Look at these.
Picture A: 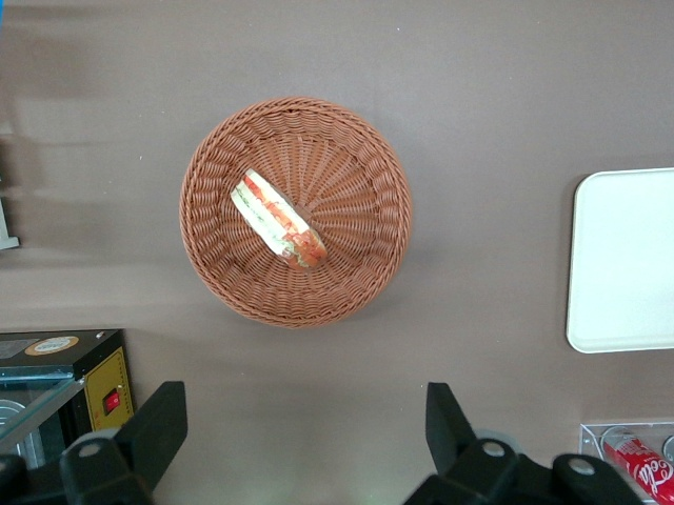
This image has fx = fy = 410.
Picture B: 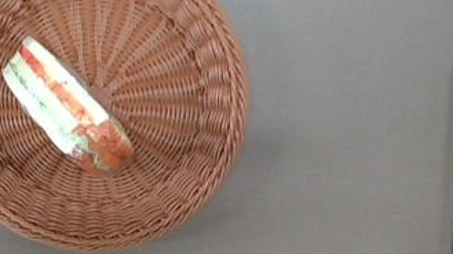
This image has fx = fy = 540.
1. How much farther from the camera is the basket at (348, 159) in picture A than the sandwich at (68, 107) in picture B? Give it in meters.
0.097 metres
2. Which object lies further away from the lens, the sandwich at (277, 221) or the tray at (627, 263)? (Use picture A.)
the tray
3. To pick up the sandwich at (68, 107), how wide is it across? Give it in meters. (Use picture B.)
0.050 metres
